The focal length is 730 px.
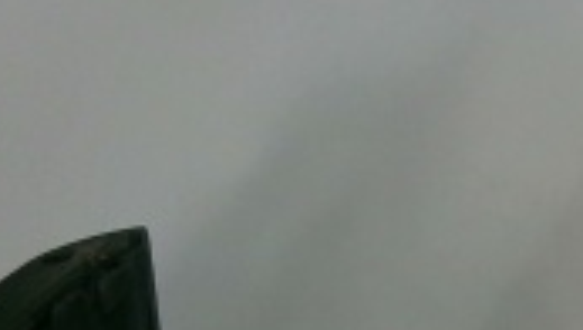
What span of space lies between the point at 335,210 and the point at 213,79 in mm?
65

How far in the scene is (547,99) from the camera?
0.24 metres

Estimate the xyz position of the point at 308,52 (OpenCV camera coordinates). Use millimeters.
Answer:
(7, -39, 263)

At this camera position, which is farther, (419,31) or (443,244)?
(419,31)

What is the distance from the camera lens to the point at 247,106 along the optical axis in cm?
25.8

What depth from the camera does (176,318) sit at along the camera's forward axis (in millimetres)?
233

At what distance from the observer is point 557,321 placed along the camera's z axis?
0.21 m

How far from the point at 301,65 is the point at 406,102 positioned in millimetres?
39

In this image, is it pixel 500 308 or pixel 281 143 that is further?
pixel 281 143

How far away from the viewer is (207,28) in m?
0.27

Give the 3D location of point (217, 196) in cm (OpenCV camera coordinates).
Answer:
(-2.3, 1.1, 24.7)

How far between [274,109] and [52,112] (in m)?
0.07

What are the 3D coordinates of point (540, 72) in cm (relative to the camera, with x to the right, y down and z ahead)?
(8.5, -3.2, 24.3)

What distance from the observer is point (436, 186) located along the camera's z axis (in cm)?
23.4

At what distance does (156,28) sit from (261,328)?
0.12 meters

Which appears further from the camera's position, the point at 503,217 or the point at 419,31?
the point at 419,31

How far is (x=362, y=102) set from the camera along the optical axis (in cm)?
25.1

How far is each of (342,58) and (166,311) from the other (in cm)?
10.2

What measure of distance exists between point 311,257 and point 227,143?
50 mm

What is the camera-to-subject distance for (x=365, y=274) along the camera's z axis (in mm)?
226

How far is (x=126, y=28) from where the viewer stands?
0.28 meters
